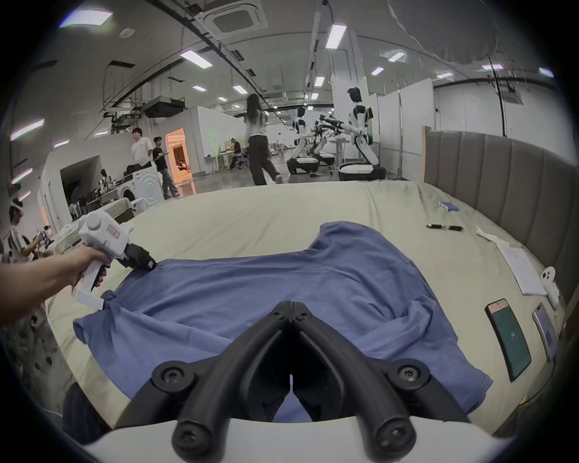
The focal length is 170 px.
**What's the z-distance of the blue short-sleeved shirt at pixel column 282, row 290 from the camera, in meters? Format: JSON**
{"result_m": 0.264}

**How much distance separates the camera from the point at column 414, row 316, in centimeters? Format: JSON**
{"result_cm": 17.3}

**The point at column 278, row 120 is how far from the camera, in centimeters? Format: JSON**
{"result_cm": 650.6}

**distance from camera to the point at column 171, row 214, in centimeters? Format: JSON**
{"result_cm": 74.9}

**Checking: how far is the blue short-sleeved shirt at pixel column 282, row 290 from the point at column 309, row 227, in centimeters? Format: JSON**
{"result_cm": 23.7}

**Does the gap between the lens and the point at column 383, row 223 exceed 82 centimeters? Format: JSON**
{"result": false}

